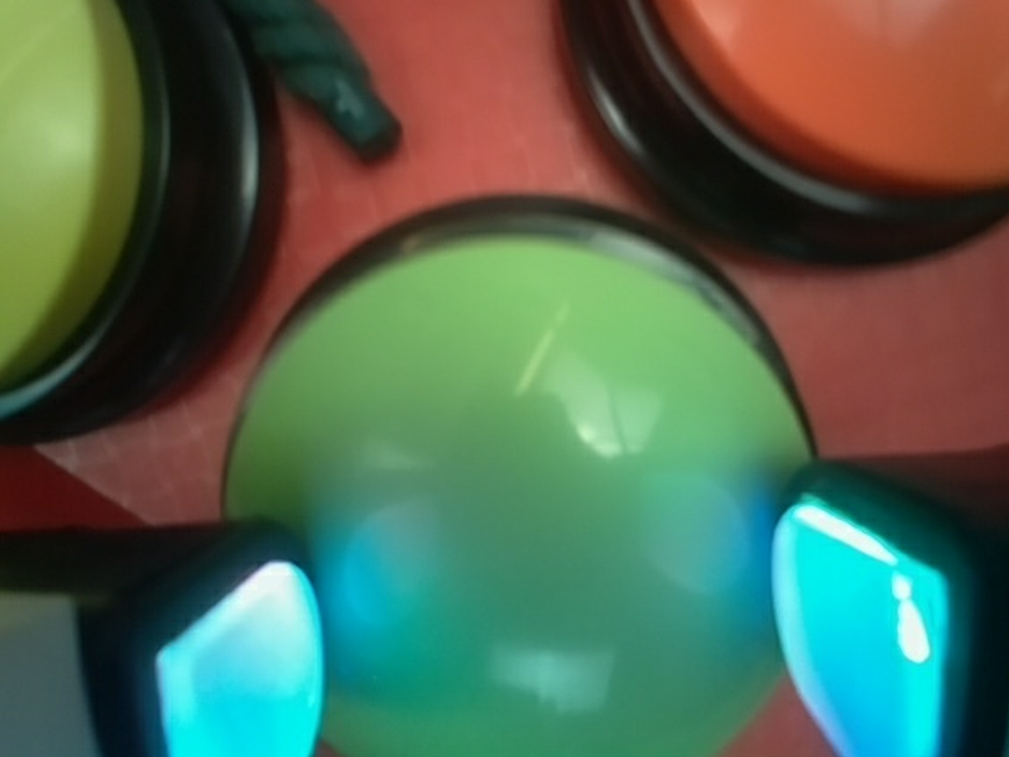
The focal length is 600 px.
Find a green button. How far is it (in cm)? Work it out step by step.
Pixel: (527, 455)
Opposite edges: (227, 498), (777, 498)
Apparent size = 777 − 227 = 550 px
Real size ≈ 6.4 cm
Depth = focal length × real size / apparent size = 600 × 6.4 / 550 = 7.0 cm
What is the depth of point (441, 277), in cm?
6.4
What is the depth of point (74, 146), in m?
0.062
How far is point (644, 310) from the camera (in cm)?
6.4
